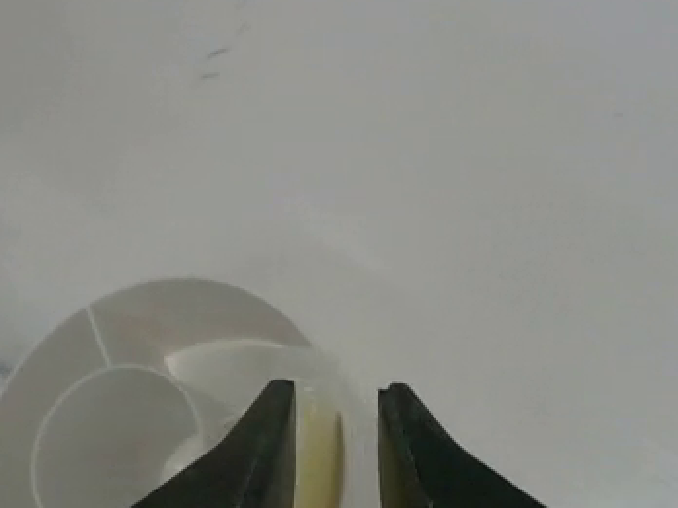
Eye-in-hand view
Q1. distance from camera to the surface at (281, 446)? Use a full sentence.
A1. The distance between the lens and the surface at (281, 446) is 0.12 m.

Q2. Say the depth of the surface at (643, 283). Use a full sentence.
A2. Seen from the camera, the surface at (643, 283) lies at a depth of 0.35 m.

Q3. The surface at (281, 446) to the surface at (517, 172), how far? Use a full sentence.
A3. The estimated distance from the surface at (517, 172) to the surface at (281, 446) is 0.29 m.

